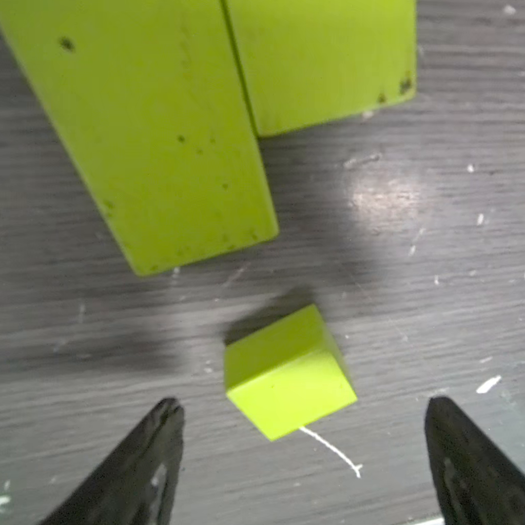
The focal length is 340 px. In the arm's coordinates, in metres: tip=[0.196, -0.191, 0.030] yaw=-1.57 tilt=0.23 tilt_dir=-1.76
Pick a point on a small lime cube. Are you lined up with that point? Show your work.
Small lime cube: pixel (288, 371)
Where the gripper would land: (296, 411)
Error right in the picture ~ -0.002 m
Error up in the picture ~ 0.016 m
Picture right, in the arm's axes = (cos(yaw), sin(yaw)) = (cos(-1.57), sin(-1.57)) = (0.001, -1.000)
Picture up, in the arm's axes = (-sin(yaw), cos(yaw)) = (1.000, 0.001)
Move = error right * picture right + error up * picture up = -0.002 * (0.001, -1.000) + 0.016 * (1.000, 0.001) = (0.016, 0.002) m
New position = tip + move = (0.196, -0.191) + (0.016, 0.002) = (0.212, -0.189) m
Length of the move = sqrt(0.016**2 + 0.002**2) = 0.016 m
Lined up (within 0.02 m)? 0.016 < 0.02, so yes
